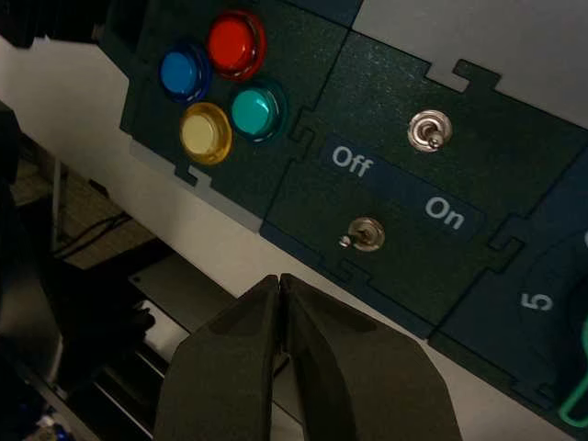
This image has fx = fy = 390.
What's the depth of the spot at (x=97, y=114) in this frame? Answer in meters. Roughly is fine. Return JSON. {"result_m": 0.35}
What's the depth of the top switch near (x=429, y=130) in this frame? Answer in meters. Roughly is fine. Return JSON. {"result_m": 0.17}
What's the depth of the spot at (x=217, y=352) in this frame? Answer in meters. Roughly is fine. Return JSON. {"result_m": 0.08}
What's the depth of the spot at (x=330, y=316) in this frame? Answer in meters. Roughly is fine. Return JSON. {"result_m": 0.10}
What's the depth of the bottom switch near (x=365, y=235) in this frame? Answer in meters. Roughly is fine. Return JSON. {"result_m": 0.19}
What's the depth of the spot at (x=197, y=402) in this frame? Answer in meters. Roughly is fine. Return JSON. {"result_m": 0.07}
